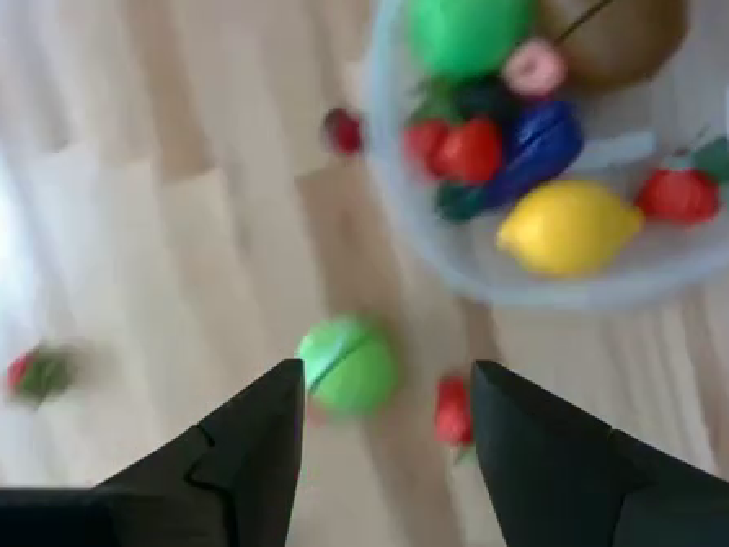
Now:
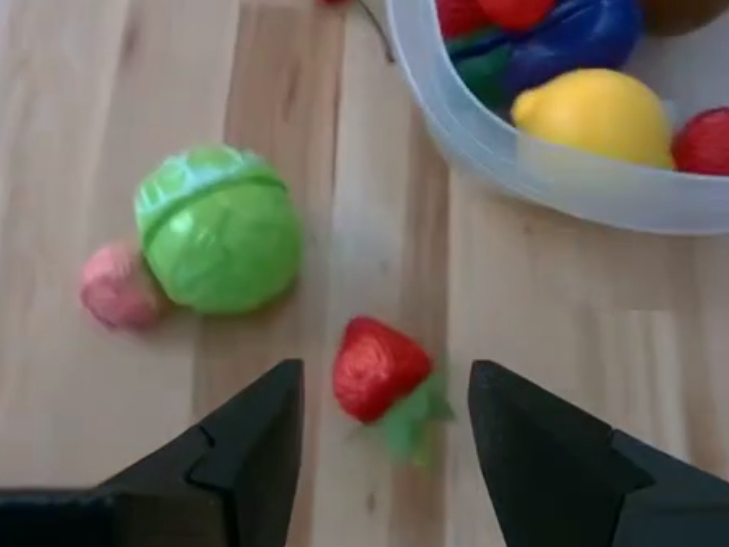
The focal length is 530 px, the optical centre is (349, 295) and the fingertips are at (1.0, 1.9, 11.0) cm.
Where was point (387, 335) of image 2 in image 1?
[462, 395]
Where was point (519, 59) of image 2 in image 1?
[488, 194]
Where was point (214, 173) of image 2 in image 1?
[334, 348]
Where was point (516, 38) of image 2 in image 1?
[482, 183]
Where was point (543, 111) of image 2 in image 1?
[516, 239]
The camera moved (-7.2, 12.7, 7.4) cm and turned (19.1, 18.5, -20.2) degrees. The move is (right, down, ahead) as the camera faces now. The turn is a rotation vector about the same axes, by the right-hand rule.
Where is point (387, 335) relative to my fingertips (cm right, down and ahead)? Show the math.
Match in image 1: (462, 395)
Lens distortion: small
Without the rotation = (462, 395) rotated by (-19.1, -18.5, 20.2) degrees = (213, 602)
Disparity in y = 602 - 335 = 267 px
Pixels from centre = 602 - 295 = 307 px
Depth = (focal length * move down - pixels from centre * move ahead) / disparity = (530 * 12.7 - 307 * 7.4) / 267 = (6731 - 2271.8) / 267 = 4459.2 / 267 = 16.7 cm
Right of the camera = (x - centre x) * depth / focal length = (387 - 349) * 16.7 / 530 = 1.2 cm
Down from the camera = (y - centre y) * depth / focal length = (335 - 295) * 16.7 / 530 = 1.3 cm
Offset = (right, down, depth) - fingertips = (1.2, 1.3, 16.7) - (1.0, 1.9, 11.0) = (0.2, -0.6, 5.7) cm
Between the fingers? no
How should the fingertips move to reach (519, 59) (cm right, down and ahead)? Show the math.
Match in image 1: (488, 194)
Lens distortion: small
Without the rotation = (488, 194) rotated by (-19.1, -18.5, 20.2) degrees = (310, 394)
Disparity in y = 394 - 59 = 335 px
Pixels from centre = 394 - 295 = 99 px
Depth = (focal length * move down - pixels from centre * move ahead) / disparity = (530 * 12.7 - 99 * 7.4) / 335 = (6731 - 732.6) / 335 = 5998.4 / 335 = 17.9 cm
Right of the camera = (x - centre x) * depth / focal length = (519 - 349) * 17.9 / 530 = 5.7 cm
Down from the camera = (y - centre y) * depth / focal length = (59 - 295) * 17.9 / 530 = -8.0 cm
Offset = (right, down, depth) - fingertips = (5.7, -8.0, 17.9) - (1.0, 1.9, 11.0) = (4.7, -9.9, 6.9) cm
Between the fingers? no
